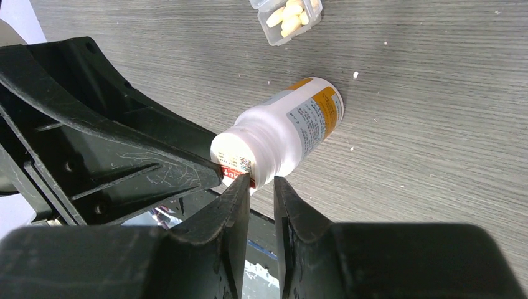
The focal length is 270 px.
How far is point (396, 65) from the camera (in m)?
0.180
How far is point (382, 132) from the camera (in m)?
0.207
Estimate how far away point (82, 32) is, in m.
0.406
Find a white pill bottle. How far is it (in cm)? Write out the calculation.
Location: (281, 128)
Endpoints: (262, 103), (296, 166)
Size in pixels = √((296 - 262)² + (166 - 103)²) = 72 px
Actual size ≈ 4.3 cm
Depth = focal length · actual size / size in pixels = 270 · 4.3 / 72 = 16.1 cm
